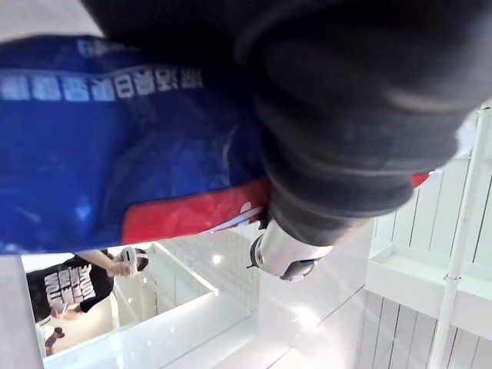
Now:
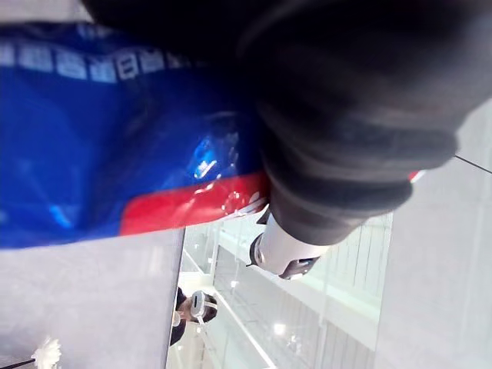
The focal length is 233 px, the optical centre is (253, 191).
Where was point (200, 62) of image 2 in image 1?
moved
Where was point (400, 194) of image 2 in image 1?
on the gripper
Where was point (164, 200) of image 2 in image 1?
moved
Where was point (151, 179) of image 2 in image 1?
moved
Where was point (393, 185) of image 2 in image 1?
on the gripper
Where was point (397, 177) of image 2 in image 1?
on the gripper
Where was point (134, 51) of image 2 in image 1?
on the gripper
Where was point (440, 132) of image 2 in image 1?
on the gripper
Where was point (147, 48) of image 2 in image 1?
on the gripper
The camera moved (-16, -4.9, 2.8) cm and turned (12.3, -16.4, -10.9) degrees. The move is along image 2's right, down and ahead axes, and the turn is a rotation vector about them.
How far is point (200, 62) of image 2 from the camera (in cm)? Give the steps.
Same point in image 1: it moved, so can't triangulate
Estimated depth ~ 7.3 cm
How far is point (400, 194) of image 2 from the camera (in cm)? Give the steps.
Same point in image 1: it moves with the camera, so can't triangulate
Estimated depth ~ 9.0 cm
